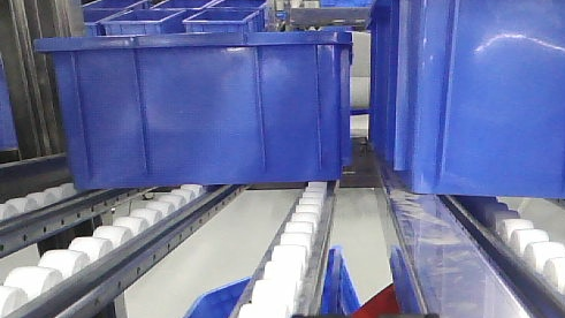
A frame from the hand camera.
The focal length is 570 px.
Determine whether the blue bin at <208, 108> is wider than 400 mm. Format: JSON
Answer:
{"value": false}
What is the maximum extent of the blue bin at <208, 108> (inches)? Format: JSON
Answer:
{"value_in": 12.6}
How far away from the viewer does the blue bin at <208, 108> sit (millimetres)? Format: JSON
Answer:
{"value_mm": 634}
